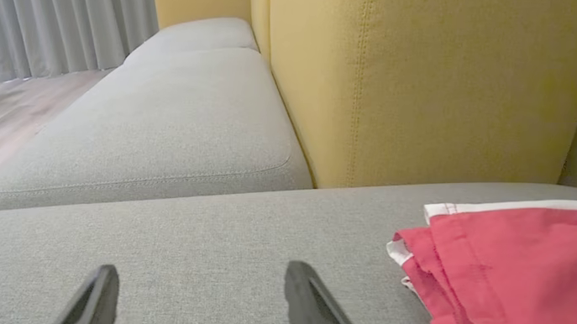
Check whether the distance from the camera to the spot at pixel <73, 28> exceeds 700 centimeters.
nope
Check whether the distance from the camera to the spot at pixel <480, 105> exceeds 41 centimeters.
yep
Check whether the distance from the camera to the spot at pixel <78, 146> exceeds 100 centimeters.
nope
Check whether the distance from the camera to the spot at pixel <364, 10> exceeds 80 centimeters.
nope
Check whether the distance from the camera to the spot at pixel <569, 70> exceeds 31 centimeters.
yep
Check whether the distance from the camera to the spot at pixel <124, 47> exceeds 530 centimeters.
nope
